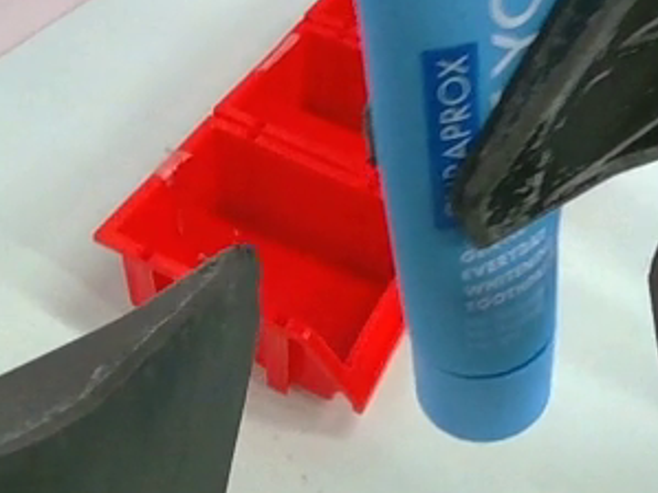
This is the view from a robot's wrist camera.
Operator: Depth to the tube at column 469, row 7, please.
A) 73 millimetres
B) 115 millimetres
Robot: B
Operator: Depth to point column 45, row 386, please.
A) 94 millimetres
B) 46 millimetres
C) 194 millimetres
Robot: A
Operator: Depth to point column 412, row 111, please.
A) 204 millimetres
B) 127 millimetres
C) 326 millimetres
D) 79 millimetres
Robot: B
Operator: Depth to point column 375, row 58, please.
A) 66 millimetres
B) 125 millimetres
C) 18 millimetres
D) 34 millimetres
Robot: B
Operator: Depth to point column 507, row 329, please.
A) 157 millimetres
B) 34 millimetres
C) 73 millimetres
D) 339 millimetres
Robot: A
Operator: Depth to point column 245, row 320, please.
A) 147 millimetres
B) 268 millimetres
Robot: A
